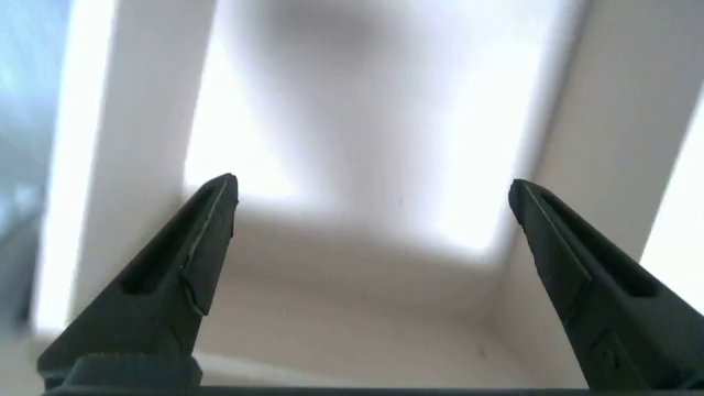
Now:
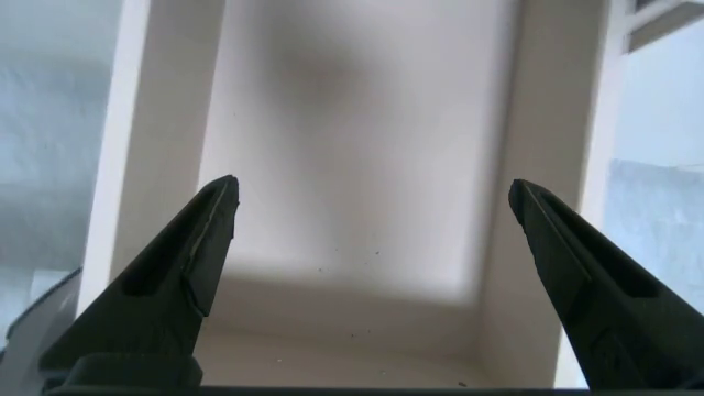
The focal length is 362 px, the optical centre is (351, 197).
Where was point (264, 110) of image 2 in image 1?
[287, 20]
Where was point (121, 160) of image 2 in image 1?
[113, 52]
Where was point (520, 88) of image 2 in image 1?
[600, 22]
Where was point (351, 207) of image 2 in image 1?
[376, 147]
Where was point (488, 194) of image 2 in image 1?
[534, 147]
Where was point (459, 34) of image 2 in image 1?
out of view
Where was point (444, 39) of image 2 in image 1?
out of view
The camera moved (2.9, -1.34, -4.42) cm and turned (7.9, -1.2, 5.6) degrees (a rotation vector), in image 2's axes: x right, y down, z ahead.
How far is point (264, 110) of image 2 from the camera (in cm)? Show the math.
Match in image 1: (287, 20)
Lens distortion: small
With the camera's turn undone = (287, 20) rotated by (-7.9, 1.2, -5.6) degrees = (284, 85)
Disparity in y = 85 - 110 = -25 px
Pixels from centre = 85 - 197 = -112 px
Depth = (focal length · move down - pixels from centre · move ahead) / disparity = (362 · (-1.34) - (-112) · (-4.42)) / (-25) = (-485.08 - 495.04) / (-25) = -980.12 / (-25) = 39.2 cm
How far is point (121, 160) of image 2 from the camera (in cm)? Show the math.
Match in image 1: (113, 52)
Lens distortion: small
With the camera's turn undone = (113, 52) rotated by (-7.9, 1.2, -5.6) degrees = (123, 131)
Disparity in y = 131 - 160 = -29 px
Pixels from centre = 131 - 197 = -66 px
Depth = (focal length · move down - pixels from centre · move ahead) / disparity = (362 · (-1.34) - (-66) · (-4.42)) / (-29) = (-485.08 - 291.72) / (-29) = -776.8 / (-29) = 26.8 cm
